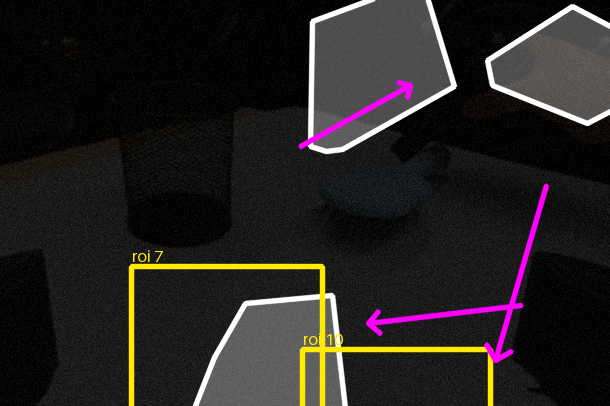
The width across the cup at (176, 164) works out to 7.6 cm.
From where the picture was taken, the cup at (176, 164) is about 32.4 cm away.
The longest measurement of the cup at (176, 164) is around 12.7 cm.
